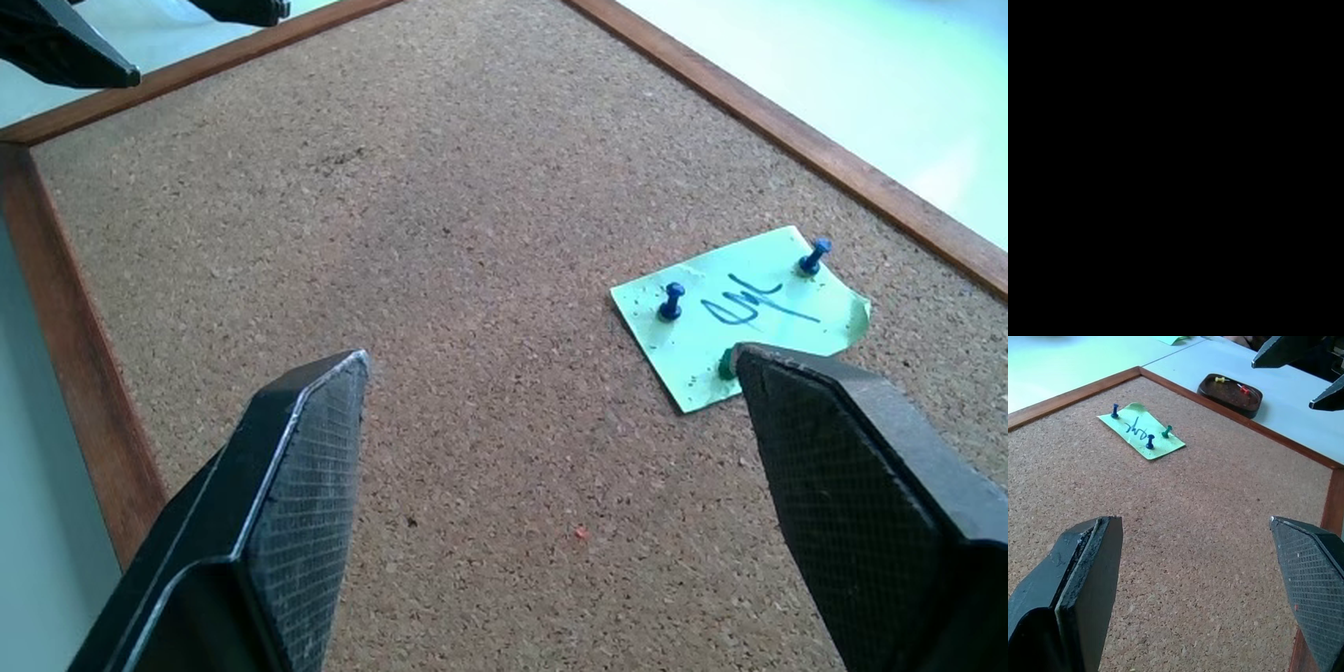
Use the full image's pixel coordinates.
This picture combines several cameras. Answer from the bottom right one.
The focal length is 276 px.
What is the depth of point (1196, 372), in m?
0.448
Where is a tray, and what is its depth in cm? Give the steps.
Location: (1229, 405)
Opposite edges: (1203, 379), (1259, 407)
Size in pixels = sqrt((1259 - 1203)^2 + (407 - 379)^2) = 63 px
True size: about 9.2 cm
Depth = focal length * true size / size in pixels = 276 * 9.2 / 63 = 40.3 cm
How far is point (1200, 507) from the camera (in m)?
0.220
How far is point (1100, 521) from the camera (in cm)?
8.7
